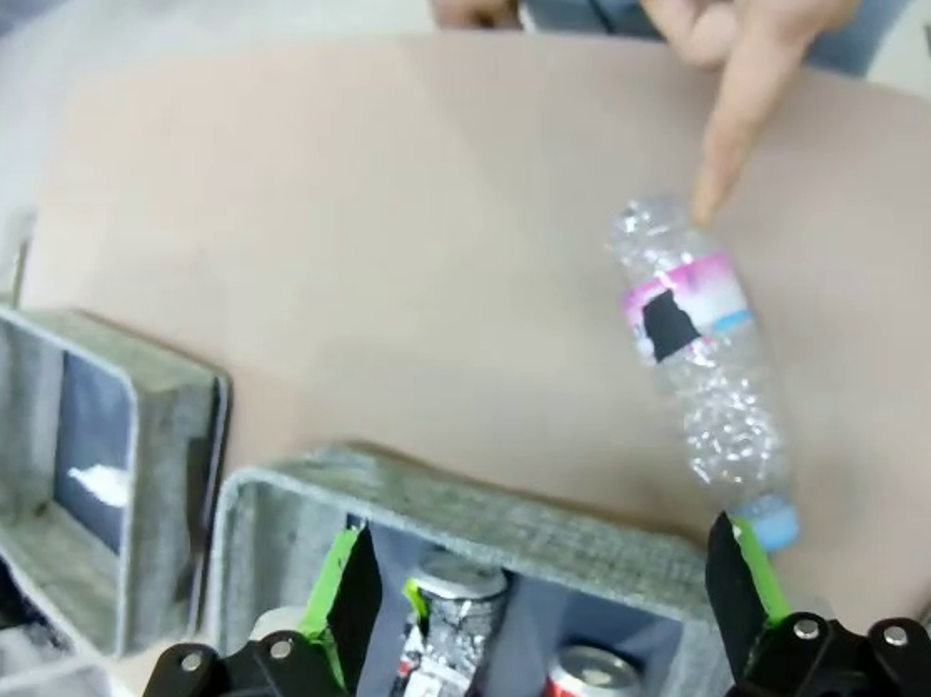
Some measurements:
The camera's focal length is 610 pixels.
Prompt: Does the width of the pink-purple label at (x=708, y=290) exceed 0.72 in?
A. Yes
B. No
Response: A

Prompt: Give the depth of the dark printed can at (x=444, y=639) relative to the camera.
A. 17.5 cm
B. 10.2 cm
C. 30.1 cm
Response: C

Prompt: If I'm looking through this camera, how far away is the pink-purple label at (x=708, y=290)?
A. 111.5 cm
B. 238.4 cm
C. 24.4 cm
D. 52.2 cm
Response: C

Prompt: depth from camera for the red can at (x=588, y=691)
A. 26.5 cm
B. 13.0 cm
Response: A

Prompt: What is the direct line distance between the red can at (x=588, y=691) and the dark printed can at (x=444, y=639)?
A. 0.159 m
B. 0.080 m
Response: B

